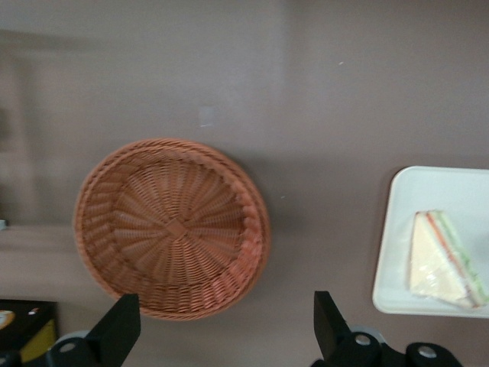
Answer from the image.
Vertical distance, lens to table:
48 cm
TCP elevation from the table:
33 cm
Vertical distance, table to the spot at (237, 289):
6 cm
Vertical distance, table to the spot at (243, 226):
2 cm
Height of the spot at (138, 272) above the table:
2 cm
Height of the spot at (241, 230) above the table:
2 cm
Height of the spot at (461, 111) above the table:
0 cm
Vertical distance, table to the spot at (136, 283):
3 cm
